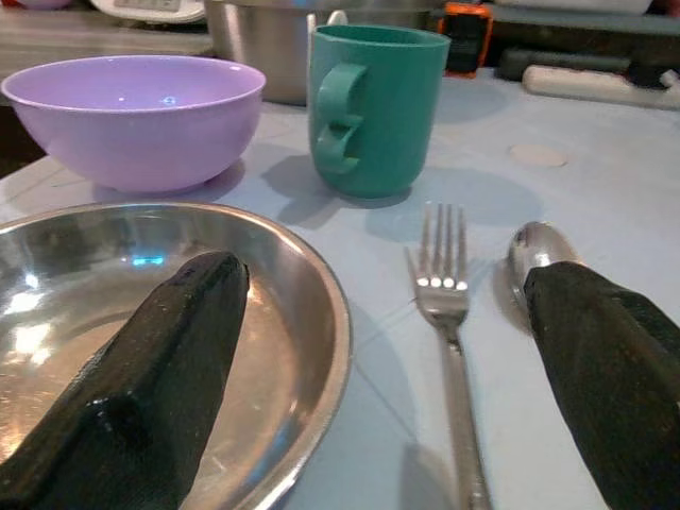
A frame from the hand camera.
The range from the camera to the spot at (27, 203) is 9.8 in.
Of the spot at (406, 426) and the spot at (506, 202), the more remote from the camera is the spot at (506, 202).
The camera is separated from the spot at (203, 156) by 9.5 in.
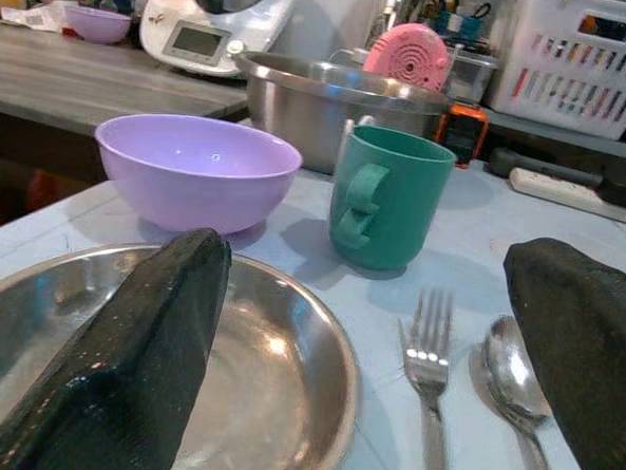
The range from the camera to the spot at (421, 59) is 26.0 in.
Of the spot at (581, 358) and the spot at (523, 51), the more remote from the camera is the spot at (523, 51).
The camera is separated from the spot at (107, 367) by 2.3 in.
